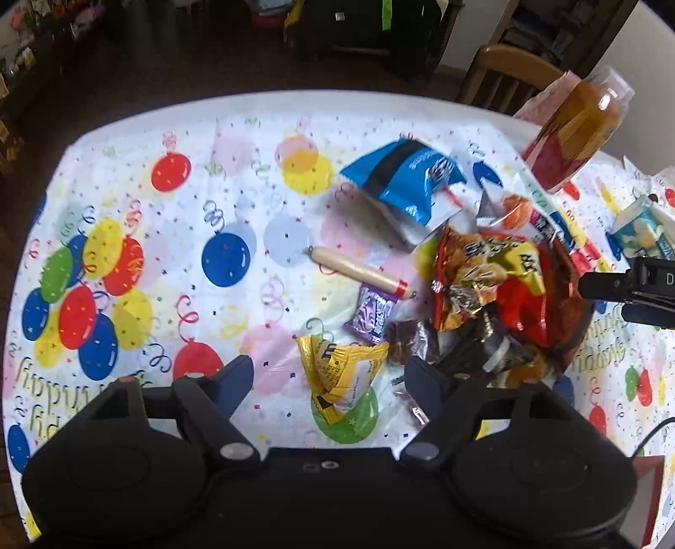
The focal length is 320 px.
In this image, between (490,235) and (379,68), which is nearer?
(490,235)

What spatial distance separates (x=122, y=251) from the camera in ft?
0.720

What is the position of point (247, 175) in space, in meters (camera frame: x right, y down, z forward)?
(-0.074, -0.099, 0.259)

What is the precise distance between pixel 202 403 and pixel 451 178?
0.741ft

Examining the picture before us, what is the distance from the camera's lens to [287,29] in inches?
52.92

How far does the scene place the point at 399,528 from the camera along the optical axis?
40 millimetres

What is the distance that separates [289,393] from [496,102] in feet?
2.660

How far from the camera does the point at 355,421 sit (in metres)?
0.201

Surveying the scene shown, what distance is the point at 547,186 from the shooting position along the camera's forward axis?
30.3 centimetres

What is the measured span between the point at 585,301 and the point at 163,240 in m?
0.352

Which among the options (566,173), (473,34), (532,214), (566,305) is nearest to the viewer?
(566,305)

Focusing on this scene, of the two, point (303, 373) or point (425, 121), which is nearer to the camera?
point (303, 373)

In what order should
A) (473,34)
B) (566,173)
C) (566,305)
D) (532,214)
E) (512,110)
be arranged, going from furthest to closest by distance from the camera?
(473,34) > (512,110) > (566,173) > (532,214) > (566,305)

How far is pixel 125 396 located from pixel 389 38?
1.858m

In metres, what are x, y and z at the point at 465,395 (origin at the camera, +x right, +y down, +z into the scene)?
(0.040, 0.032, 0.085)

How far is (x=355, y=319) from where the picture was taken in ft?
0.718

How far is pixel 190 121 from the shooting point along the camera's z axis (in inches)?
10.91

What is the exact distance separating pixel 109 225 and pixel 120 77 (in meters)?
1.993

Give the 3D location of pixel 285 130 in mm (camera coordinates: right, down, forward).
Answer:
(-46, -156, 285)

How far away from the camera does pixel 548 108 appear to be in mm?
561

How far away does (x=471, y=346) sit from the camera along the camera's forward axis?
193mm

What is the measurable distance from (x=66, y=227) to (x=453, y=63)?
220.0 cm

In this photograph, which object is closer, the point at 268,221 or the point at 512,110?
the point at 268,221
